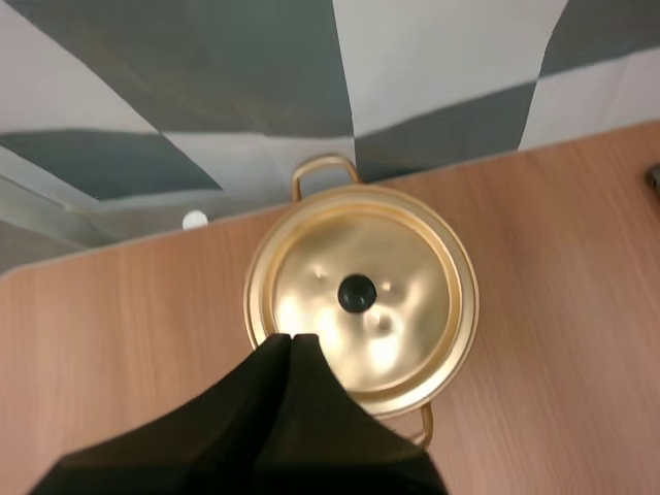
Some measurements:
As far as I can tell, the lid is 29.8 cm from the camera.
Looking through the camera, the small black knob is about 27.0 cm away.
To fit around the small black knob, the fingers should spread 2.6 cm.
